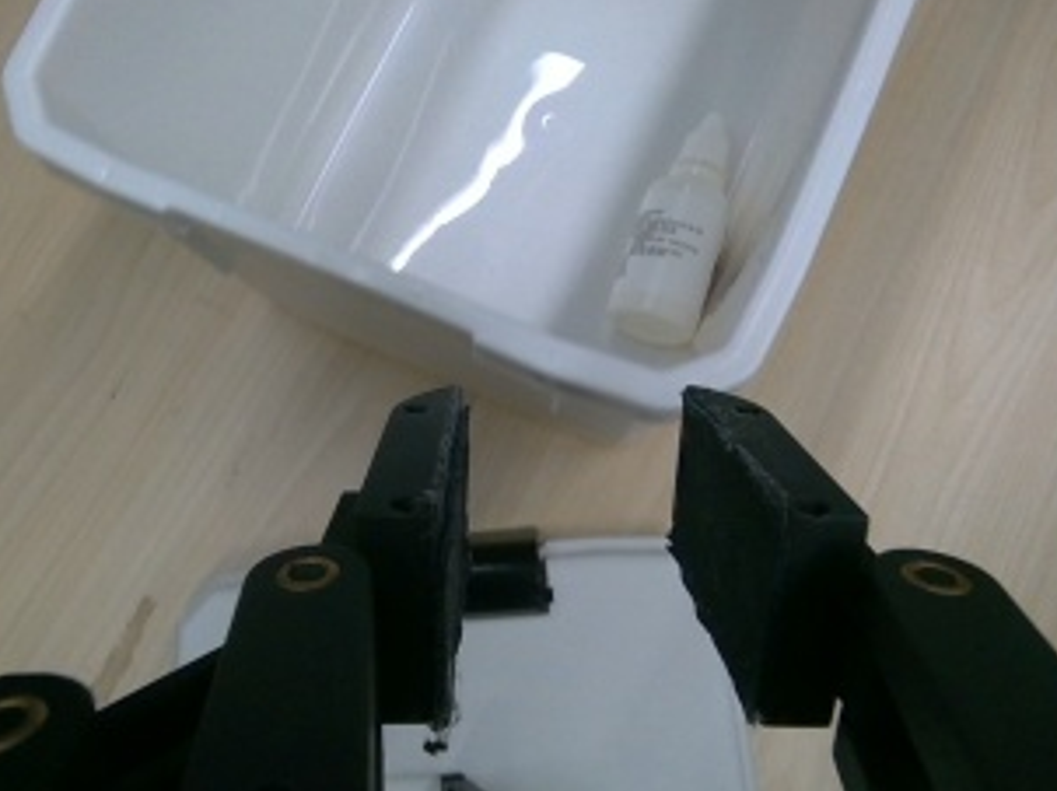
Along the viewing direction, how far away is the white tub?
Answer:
30.1 cm
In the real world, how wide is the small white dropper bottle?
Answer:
3.1 cm
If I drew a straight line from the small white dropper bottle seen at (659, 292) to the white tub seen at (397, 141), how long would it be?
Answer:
12.2 cm
